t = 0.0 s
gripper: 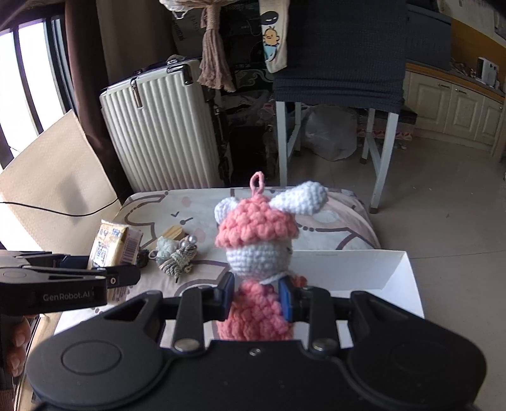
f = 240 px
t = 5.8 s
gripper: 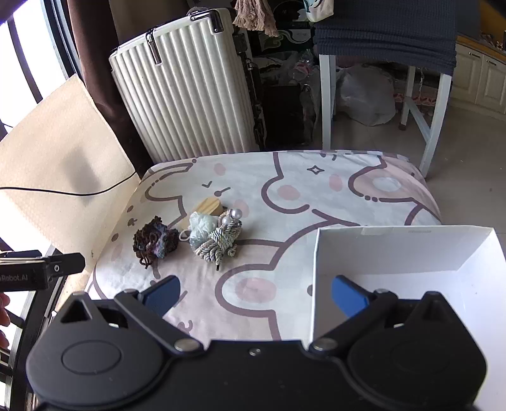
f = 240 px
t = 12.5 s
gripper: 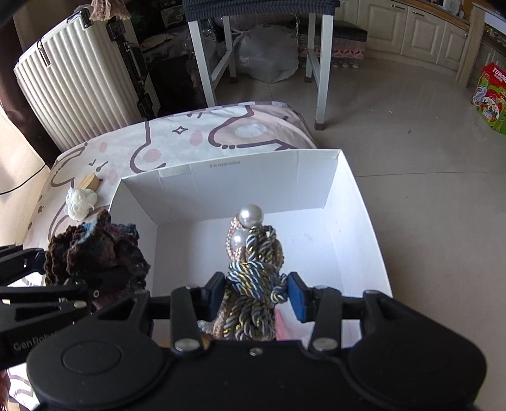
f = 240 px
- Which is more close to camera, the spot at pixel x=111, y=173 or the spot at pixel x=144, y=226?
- the spot at pixel x=144, y=226
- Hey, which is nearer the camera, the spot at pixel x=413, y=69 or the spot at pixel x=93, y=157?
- the spot at pixel x=93, y=157
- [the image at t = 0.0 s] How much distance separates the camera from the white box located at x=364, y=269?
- 0.359 meters
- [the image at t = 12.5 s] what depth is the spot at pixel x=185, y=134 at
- 0.473 meters
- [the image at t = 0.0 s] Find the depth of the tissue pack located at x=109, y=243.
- 0.182 meters
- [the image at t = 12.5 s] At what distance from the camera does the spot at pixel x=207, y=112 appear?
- 0.499 meters
